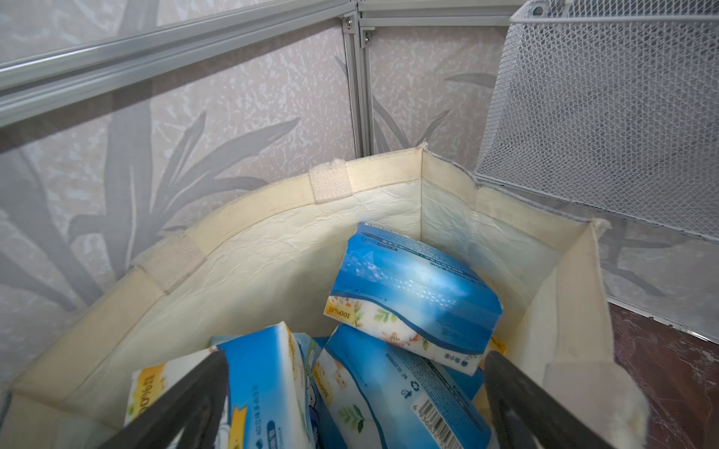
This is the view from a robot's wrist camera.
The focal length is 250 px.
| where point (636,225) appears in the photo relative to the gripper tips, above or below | above |
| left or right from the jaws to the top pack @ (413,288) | right |
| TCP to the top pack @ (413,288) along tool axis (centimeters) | 9.5 |
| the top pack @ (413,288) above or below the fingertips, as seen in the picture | above |
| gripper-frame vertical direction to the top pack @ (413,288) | down |
